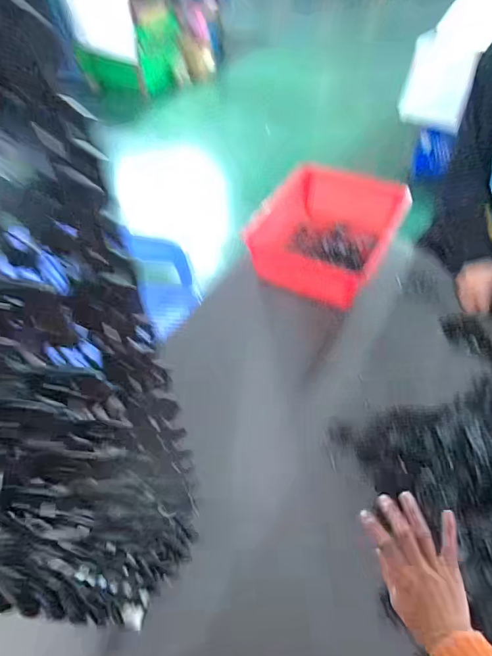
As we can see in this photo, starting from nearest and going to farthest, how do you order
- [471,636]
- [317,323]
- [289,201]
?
[471,636] < [317,323] < [289,201]

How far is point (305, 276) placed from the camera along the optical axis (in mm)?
1049

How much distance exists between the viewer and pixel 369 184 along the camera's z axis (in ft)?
3.79

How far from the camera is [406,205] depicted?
1072 millimetres

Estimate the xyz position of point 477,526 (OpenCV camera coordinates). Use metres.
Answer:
(0.366, 0.315, 0.650)

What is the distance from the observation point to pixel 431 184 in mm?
998

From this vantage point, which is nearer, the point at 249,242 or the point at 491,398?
the point at 491,398

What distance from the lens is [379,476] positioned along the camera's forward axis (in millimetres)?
726

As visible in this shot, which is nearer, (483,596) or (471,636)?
(471,636)

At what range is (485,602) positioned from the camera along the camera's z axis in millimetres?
607

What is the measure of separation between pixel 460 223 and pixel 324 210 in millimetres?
400

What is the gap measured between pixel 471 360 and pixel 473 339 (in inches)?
2.27

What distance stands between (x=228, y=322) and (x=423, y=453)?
1.770ft

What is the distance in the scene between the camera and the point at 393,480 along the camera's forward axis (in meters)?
0.72

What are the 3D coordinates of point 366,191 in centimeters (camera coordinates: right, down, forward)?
(34.2, -38.9, 116.9)

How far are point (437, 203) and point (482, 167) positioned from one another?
12.7 centimetres

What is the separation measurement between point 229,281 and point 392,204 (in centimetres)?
50.1

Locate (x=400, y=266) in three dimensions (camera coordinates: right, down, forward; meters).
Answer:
(0.407, -0.162, 1.078)

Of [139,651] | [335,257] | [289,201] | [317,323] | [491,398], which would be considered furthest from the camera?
[289,201]

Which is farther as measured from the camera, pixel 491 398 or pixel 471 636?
pixel 491 398

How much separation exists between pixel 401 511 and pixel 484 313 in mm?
614

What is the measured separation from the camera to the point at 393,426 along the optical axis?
76.4cm

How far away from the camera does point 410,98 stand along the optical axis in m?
2.31
